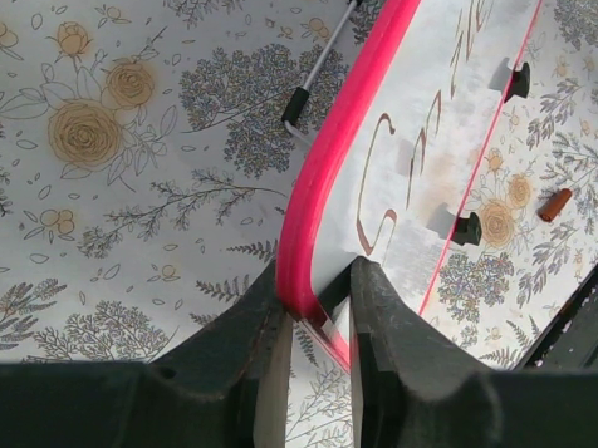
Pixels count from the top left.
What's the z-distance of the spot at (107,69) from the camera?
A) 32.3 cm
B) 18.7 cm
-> A
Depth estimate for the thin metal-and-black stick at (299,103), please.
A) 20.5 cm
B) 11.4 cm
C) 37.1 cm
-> C
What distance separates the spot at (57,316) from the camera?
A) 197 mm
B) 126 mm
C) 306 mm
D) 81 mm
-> C
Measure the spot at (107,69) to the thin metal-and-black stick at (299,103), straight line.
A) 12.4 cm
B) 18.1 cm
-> A
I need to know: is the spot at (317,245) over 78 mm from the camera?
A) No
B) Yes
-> B
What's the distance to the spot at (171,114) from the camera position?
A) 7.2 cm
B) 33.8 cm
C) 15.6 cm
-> B
